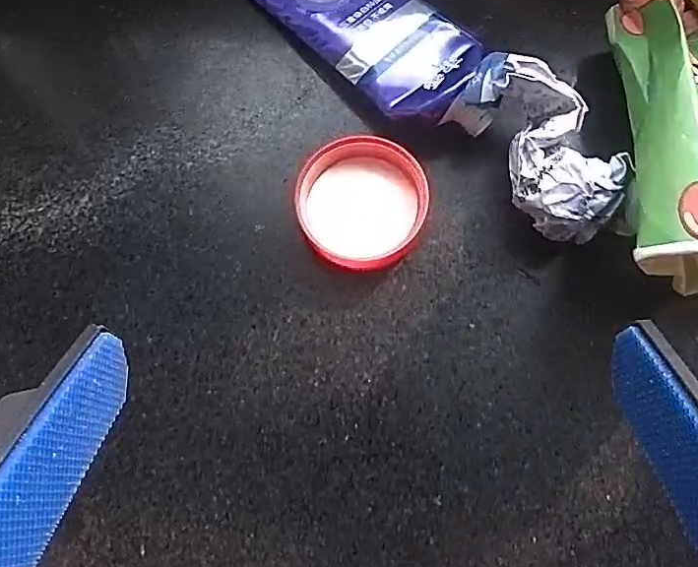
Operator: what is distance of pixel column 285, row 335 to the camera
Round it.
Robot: 24 centimetres.
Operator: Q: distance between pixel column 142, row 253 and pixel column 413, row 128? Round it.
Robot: 13 centimetres.
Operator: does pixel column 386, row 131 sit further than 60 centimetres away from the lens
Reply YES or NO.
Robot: NO.
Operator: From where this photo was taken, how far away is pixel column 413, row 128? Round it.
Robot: 25 centimetres.
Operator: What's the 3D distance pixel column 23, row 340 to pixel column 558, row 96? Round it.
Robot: 25 centimetres.
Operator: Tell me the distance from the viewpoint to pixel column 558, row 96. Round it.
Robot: 22 centimetres.
